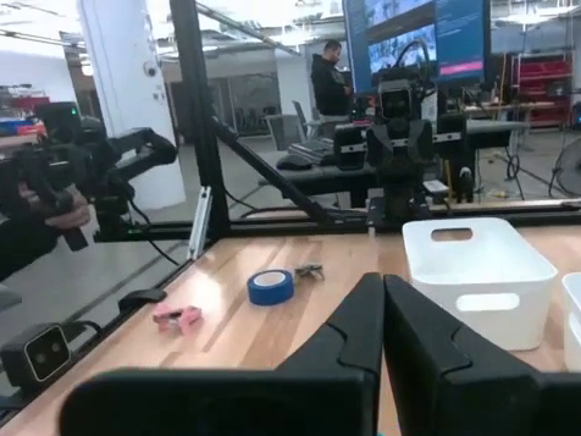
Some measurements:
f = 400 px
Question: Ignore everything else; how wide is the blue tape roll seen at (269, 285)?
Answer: 2 in

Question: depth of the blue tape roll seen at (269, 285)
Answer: 21 in

